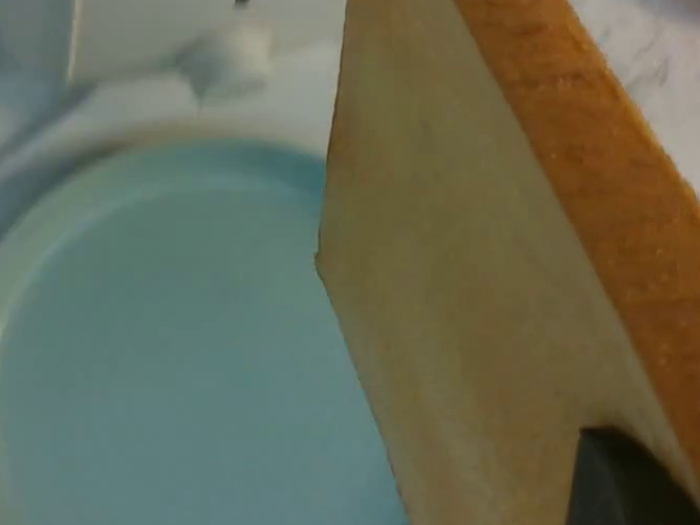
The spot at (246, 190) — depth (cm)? about 35.6 cm
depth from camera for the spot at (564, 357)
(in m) about 0.123 m
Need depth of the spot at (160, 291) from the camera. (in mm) about 333 mm
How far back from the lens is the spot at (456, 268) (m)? about 0.157 m
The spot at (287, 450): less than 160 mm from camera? no
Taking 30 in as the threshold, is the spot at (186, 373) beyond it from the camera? no
